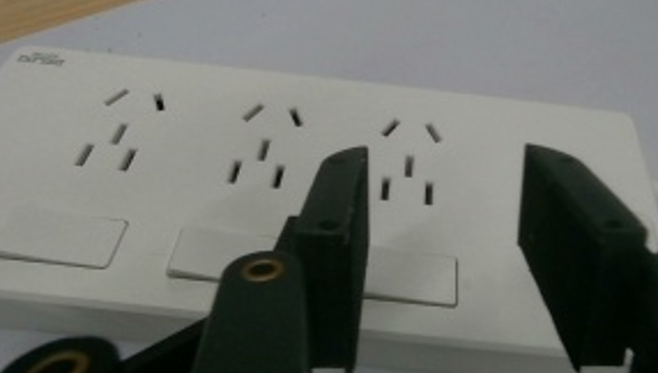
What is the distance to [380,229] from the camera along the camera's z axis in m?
0.14

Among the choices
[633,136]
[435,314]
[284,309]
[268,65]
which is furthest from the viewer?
[268,65]

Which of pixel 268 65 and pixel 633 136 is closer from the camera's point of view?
pixel 633 136

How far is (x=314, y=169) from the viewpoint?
0.15m

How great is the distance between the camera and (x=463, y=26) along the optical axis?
0.22m

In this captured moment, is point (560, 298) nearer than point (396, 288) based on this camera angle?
Yes

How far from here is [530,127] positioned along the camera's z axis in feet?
0.51

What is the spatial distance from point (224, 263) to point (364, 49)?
121 millimetres

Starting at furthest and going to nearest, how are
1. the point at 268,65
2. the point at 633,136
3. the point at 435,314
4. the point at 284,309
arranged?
the point at 268,65 > the point at 633,136 > the point at 435,314 > the point at 284,309

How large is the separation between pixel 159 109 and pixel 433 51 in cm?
11.5

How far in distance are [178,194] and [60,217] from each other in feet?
0.10

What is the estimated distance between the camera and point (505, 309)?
0.12 metres

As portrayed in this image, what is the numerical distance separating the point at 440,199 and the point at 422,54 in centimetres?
9.4

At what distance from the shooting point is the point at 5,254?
0.14 metres

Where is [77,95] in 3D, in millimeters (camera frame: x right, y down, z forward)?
(-79, -29, 168)

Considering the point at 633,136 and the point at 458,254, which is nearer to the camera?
the point at 458,254

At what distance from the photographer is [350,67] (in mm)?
208

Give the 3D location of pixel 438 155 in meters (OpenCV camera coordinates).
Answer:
(0.034, -0.010, 0.151)

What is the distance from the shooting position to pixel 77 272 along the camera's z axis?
0.437ft

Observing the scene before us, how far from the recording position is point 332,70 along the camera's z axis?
0.21 m

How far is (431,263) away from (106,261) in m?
0.08

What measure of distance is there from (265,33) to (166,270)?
0.12 metres

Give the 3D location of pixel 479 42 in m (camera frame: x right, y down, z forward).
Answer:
(0.068, -0.065, 0.216)
